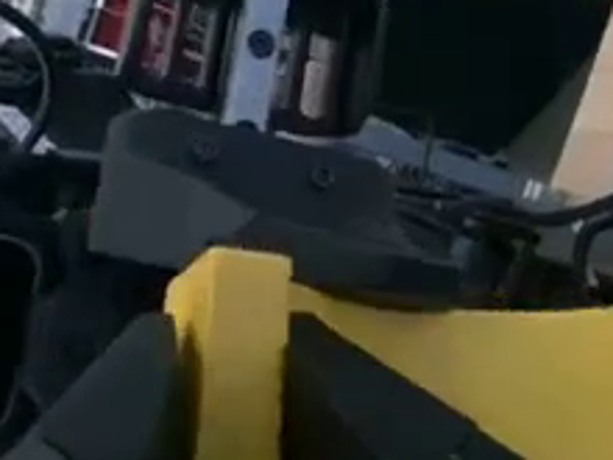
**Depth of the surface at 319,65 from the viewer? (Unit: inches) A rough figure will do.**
Roughly 8 inches.

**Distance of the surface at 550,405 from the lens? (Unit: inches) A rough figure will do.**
Its depth is about 5 inches.

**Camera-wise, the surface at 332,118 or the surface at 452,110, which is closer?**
The surface at 332,118 is nearer the lens.

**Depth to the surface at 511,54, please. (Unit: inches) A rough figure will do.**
Close to 96 inches.

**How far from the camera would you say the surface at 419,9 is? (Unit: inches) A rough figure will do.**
Around 94 inches.

